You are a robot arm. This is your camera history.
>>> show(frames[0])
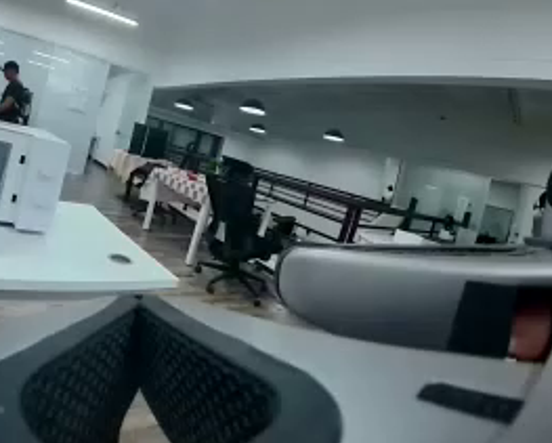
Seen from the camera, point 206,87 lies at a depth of 474cm.
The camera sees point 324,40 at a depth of 331cm.
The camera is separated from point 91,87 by 462cm.
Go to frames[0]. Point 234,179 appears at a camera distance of 233cm.
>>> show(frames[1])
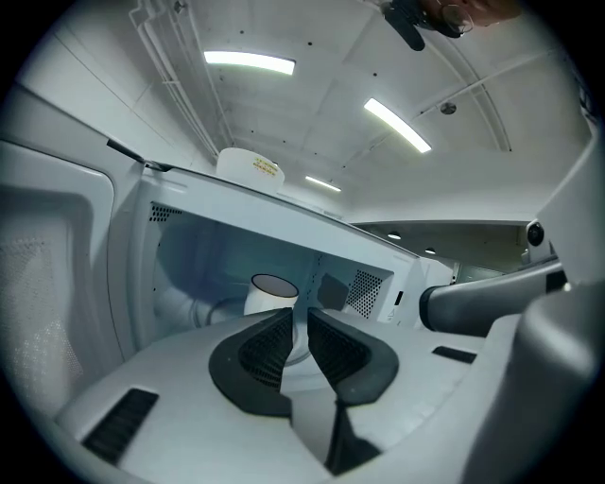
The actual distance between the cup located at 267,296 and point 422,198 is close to 388cm.
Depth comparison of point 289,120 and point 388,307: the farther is point 289,120.
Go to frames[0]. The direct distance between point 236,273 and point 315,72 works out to 230cm.
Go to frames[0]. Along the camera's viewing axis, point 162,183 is 338cm out.
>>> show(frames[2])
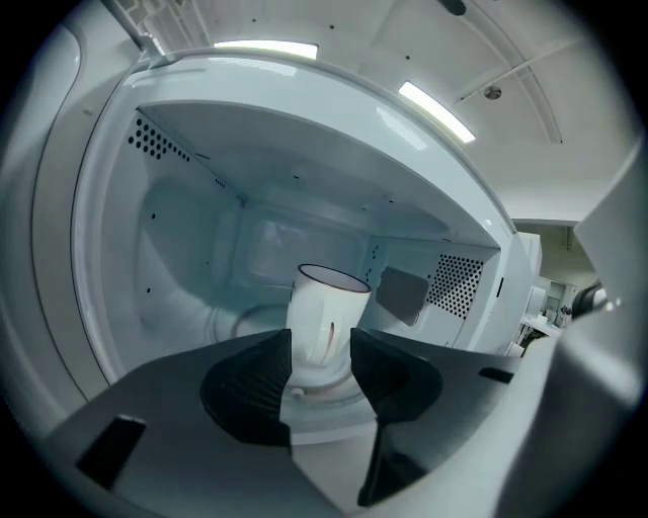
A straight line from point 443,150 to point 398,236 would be 20cm long.
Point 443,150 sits 6cm from the camera.
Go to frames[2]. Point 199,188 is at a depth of 12cm.
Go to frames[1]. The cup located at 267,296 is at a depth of 18cm.
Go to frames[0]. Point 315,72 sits 343cm from the camera.
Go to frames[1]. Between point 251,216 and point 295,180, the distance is 558cm.
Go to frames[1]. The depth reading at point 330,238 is 13cm.
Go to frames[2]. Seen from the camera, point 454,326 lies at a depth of 13cm.
